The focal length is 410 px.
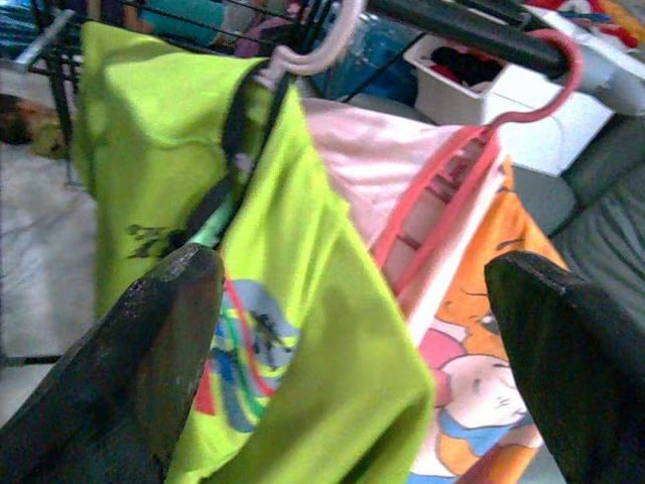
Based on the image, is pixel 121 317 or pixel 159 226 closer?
pixel 121 317

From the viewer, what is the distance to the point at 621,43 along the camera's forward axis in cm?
88.8

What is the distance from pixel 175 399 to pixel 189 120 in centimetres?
20.1

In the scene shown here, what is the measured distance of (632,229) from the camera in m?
0.891

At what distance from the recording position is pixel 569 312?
7.1 cm

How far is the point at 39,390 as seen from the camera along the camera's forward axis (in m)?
0.059

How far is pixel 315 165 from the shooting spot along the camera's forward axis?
9.00 inches

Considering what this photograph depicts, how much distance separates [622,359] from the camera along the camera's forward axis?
0.202 ft

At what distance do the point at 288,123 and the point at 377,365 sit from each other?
5.64 inches

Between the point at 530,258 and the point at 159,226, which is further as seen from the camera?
the point at 159,226

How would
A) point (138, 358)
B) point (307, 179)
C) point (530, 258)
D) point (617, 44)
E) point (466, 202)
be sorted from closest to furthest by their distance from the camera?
point (138, 358) < point (530, 258) < point (307, 179) < point (466, 202) < point (617, 44)

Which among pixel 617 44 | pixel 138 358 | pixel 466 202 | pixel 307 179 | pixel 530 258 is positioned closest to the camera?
pixel 138 358

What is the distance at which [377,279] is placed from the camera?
227 mm

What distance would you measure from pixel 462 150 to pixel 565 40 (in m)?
0.092

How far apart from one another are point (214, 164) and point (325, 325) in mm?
122

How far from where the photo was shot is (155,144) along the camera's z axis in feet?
0.803

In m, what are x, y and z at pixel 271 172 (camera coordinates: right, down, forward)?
(-0.028, -0.036, 0.225)

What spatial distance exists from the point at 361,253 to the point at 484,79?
879mm

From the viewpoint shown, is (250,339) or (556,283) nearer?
(556,283)

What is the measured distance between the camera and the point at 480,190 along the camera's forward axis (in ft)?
0.997

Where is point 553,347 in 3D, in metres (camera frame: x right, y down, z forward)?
(0.043, 0.020, 0.076)

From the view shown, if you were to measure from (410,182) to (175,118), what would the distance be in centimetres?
17.2

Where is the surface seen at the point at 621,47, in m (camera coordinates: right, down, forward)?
(0.643, -0.407, 0.872)
